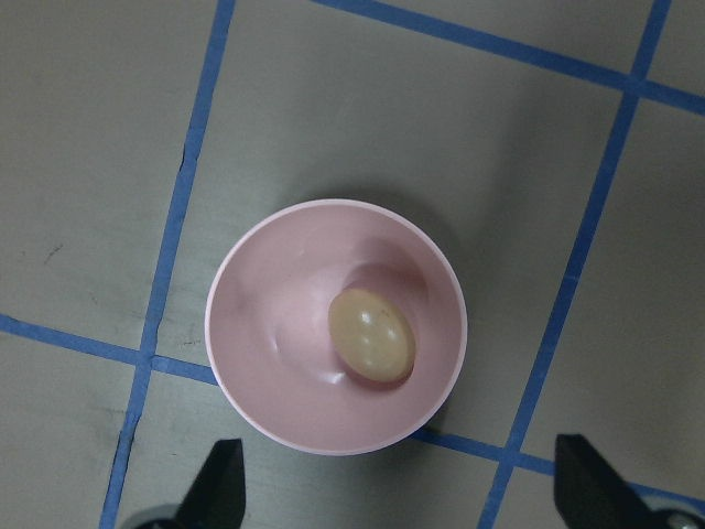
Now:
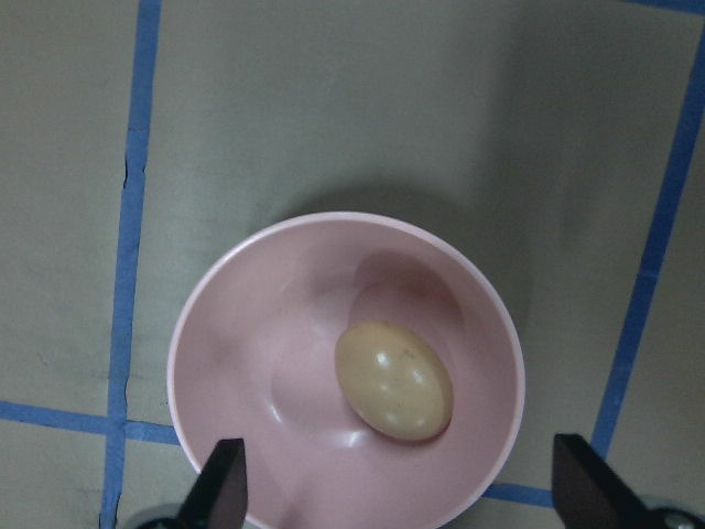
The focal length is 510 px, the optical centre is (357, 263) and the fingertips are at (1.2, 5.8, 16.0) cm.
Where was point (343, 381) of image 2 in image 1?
[333, 331]
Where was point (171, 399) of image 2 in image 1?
[206, 332]
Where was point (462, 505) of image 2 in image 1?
[406, 430]
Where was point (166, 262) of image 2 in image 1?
[205, 231]
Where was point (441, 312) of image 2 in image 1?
[412, 288]
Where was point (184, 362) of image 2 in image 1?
[216, 306]
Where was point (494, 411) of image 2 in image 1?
[441, 365]
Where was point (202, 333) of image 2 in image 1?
[231, 285]
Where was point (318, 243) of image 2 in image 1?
[327, 223]
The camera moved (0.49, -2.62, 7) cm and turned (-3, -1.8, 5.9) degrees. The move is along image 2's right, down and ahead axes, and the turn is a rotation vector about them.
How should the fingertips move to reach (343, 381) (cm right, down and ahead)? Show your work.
Match in image 1: (333, 331)
Lens distortion: small
With the camera's turn undone = (333, 331) rotated by (3, 1.8, -5.9) degrees = (355, 305)
Shift in y = 305 - 381 = -76 px
Pixels from centre = 305 - 263 = 42 px
Depth = (focal length × move down - pixels from centre × move ahead) / shift = (510 × (-2.62) - 42 × 7) / (-76) = (-1336.2 - 294) / (-76) = -1630.2 / (-76) = 21.4 cm
Right of the camera = (x - centre x) × depth / focal length = (343 - 357) × 21.4 / 510 = -0.6 cm
Down from the camera = (y - centre y) × depth / focal length = (381 - 263) × 21.4 / 510 = 5.0 cm
From the fingertips = (right, down, depth) - fingertips = (-0.6, 5.0, 21.4) - (1.2, 5.8, 16.0) = (-1.8, -0.8, 5.4) cm
Between the fingers? no
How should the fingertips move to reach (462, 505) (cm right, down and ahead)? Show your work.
Match in image 1: (406, 430)
Lens distortion: small
With the camera's turn undone = (406, 430) rotated by (3, 1.8, -5.9) degrees = (437, 395)
Shift in y = 395 - 505 = -110 px
Pixels from centre = 395 - 263 = 132 px
Depth = (focal length × move down - pixels from centre × move ahead) / shift = (510 × (-2.62) - 132 × 7) / (-110) = (-1336.2 - 924) / (-110) = -2260.2 / (-110) = 20.5 cm
Right of the camera = (x - centre x) × depth / focal length = (462 - 357) × 20.5 / 510 = 4.2 cm
Down from the camera = (y - centre y) × depth / focal length = (505 - 263) × 20.5 / 510 = 9.7 cm
From the fingertips = (right, down, depth) - fingertips = (4.2, 9.7, 20.5) - (1.2, 5.8, 16.0) = (3.0, 3.9, 4.5) cm
Between the fingers? no
